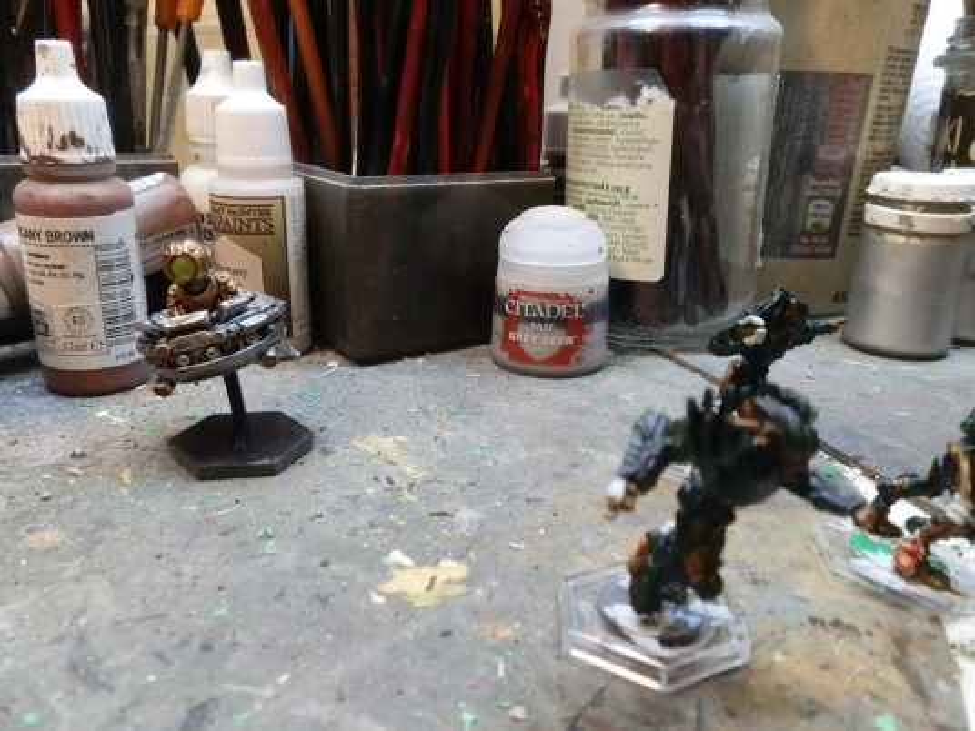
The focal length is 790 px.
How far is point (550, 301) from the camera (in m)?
0.199
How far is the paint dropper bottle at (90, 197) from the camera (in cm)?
18.4
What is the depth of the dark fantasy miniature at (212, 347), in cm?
15.2
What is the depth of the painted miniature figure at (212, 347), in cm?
15.2
